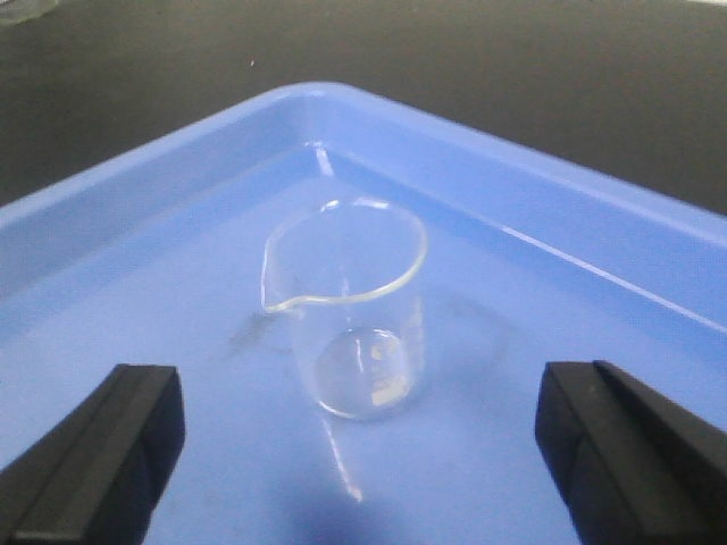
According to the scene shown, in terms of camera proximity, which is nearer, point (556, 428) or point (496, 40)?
point (556, 428)

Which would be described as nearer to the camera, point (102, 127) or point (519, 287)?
point (519, 287)

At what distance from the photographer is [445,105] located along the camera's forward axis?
382 mm

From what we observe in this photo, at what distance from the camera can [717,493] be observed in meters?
0.070

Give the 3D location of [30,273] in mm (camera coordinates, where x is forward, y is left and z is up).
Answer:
(242, 142, -8)

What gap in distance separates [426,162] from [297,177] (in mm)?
79

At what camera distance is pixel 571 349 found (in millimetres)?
209

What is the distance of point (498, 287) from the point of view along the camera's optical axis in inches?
9.25

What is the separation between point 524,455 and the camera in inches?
7.22

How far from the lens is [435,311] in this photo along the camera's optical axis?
23.1 cm

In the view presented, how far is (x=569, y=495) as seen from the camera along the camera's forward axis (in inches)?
3.66

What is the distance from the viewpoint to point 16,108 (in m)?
0.425

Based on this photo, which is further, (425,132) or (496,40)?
(496,40)

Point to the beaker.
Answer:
[356, 305]

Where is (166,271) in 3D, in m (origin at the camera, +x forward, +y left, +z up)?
(0.262, 0.091, -0.008)

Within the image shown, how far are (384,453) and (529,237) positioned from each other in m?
0.114

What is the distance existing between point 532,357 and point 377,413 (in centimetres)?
6.2

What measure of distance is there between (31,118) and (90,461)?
0.408 m
